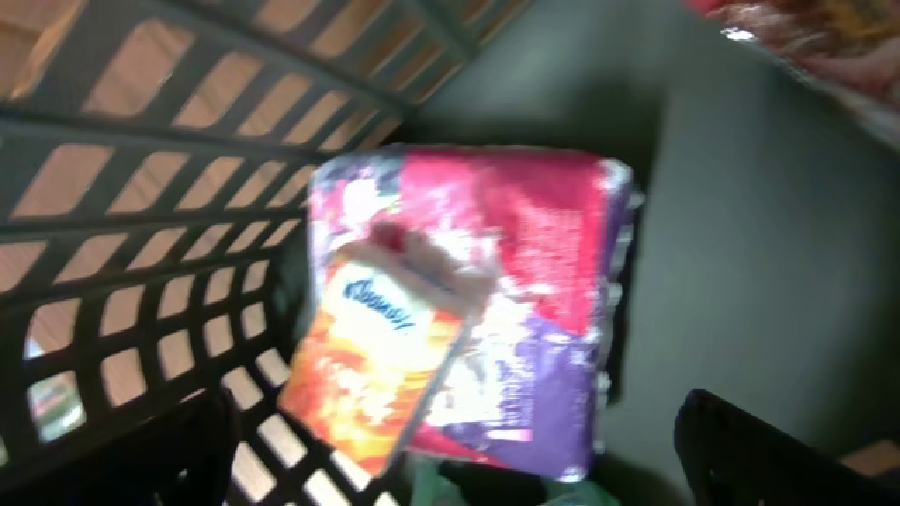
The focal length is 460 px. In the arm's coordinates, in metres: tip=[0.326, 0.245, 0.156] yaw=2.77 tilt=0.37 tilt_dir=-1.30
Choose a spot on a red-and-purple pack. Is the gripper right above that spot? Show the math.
Red-and-purple pack: pixel (535, 267)
Going straight down, the gripper lands at: (500, 309)
Error right in the picture ≈ 0.012 m
Error up in the picture ≈ 0.018 m
Picture right, in the arm's axes = (cos(yaw), sin(yaw)) = (cos(2.77), sin(2.77)) = (-0.932, 0.363)
Picture up, in the arm's axes = (-sin(yaw), cos(yaw)) = (-0.363, -0.932)
Move = error right * picture right + error up * picture up = 0.012 * (-0.932, 0.363) + 0.018 * (-0.363, -0.932) = (-0.018, -0.012) m
New position = tip + move = (0.326, 0.245) + (-0.018, -0.012) = (0.308, 0.233) m
Length of the move = sqrt((-0.018)^2 + (-0.012)^2) = 0.022 m
Lined up (within 0.02 m)? 0.022 >= 0.02, so no
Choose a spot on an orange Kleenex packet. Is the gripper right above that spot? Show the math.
Orange Kleenex packet: pixel (374, 357)
Going straight down, the gripper lands at: (500, 309)
Error right in the picture ≈ -0.042 m
Error up in the picture ≈ -0.014 m
Picture right, in the arm's axes = (cos(yaw), sin(yaw)) = (cos(2.77), sin(2.77)) = (-0.932, 0.363)
Picture up, in the arm's axes = (-sin(yaw), cos(yaw)) = (-0.363, -0.932)
Move = error right * picture right + error up * picture up = -0.042 * (-0.932, 0.363) + (-0.014) * (-0.363, -0.932) = (0.044, -0.002) m
New position = tip + move = (0.326, 0.245) + (0.044, -0.002) = (0.370, 0.243) m
Length of the move = sqrt(0.044^2 + (-0.002)^2) = 0.044 m
Lined up (within 0.02 m)? 0.044 >= 0.02, so no
